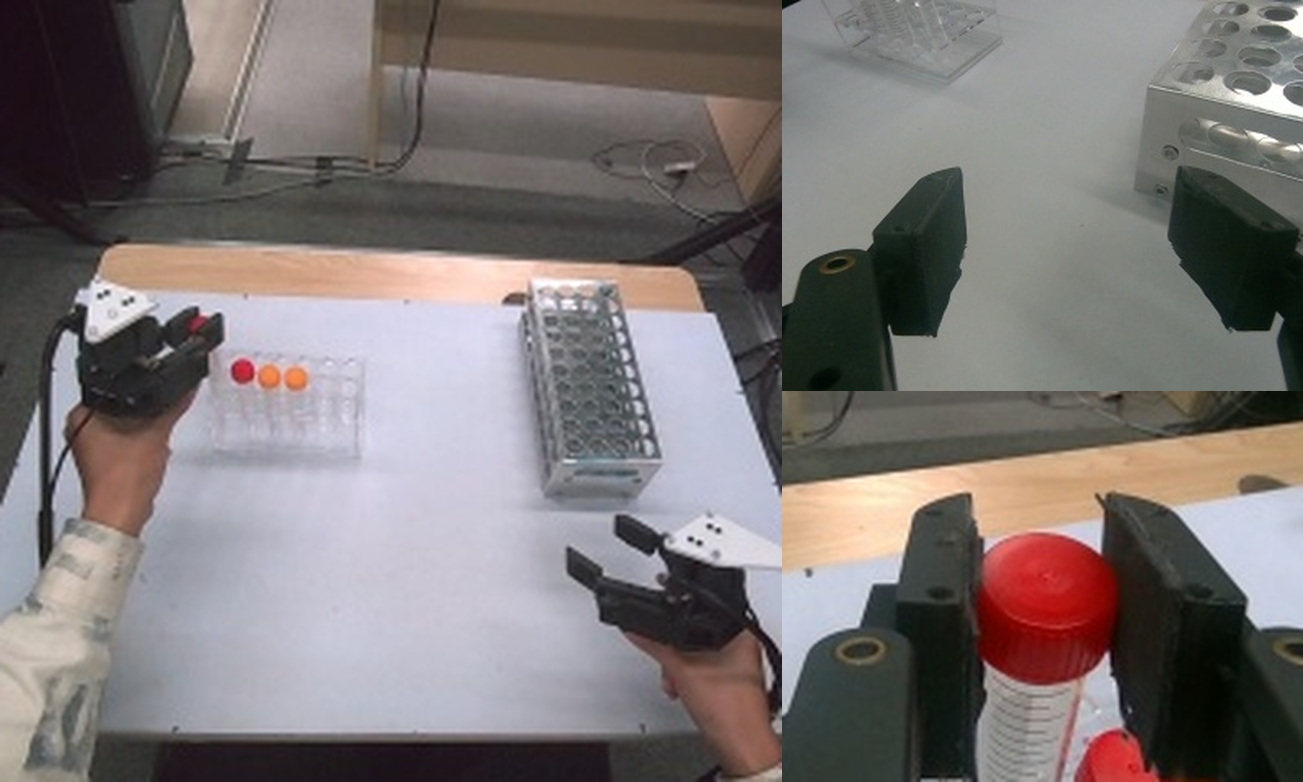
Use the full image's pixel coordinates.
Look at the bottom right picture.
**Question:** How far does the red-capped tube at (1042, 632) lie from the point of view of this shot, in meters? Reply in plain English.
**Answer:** The estimated depth of the red-capped tube at (1042, 632) from the camera is 0.092 meters.

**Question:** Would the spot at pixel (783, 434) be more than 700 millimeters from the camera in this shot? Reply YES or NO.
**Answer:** YES

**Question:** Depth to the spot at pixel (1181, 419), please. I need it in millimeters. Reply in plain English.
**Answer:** The spot at pixel (1181, 419) appears at a camera distance of 1977 millimeters.

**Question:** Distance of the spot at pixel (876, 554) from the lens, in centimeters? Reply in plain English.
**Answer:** From the lens, the spot at pixel (876, 554) is about 38.5 centimeters away.

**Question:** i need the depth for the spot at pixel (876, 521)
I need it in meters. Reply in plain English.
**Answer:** From where the picture was taken, the spot at pixel (876, 521) is about 0.405 meters away.

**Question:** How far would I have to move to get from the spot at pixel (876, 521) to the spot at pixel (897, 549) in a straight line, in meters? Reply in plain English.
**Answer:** The Euclidean distance from the spot at pixel (876, 521) to the spot at pixel (897, 549) measures 0.029 meters.

